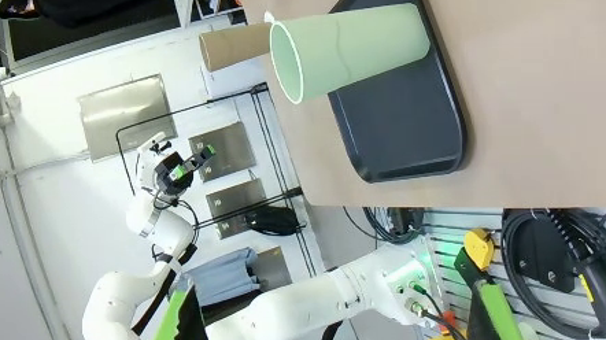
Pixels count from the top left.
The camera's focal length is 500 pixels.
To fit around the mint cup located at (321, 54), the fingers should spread 7 centimetres.
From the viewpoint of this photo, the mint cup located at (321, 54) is 47 centimetres away.
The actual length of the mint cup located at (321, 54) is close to 17 centimetres.
